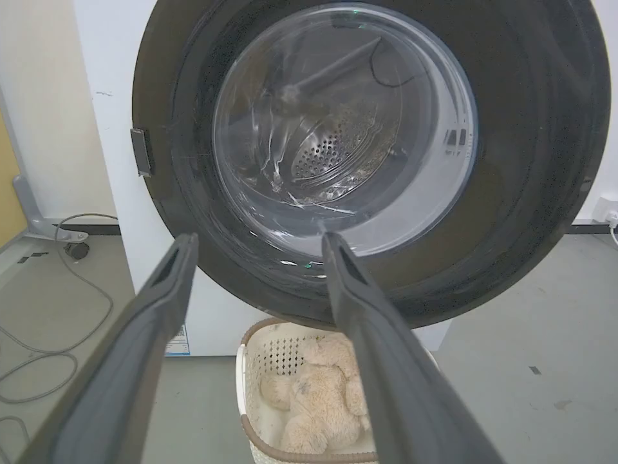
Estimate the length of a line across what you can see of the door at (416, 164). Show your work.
Actual span ≈ 48.1 cm
Edges: (137, 164), (599, 164)
Span in pixels = 599 - 137 = 462 px
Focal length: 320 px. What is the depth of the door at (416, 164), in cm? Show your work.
Depth = focal length * actual span / span in pixels = 320 * 48.1 / 462 = 33.3 cm
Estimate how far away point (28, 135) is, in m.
0.927
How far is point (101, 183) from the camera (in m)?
1.007
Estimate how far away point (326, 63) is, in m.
0.408
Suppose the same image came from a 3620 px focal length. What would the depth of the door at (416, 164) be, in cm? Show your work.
Depth = focal length * actual span / span in pixels = 3620 * 48.1 / 462 = 376.9 cm
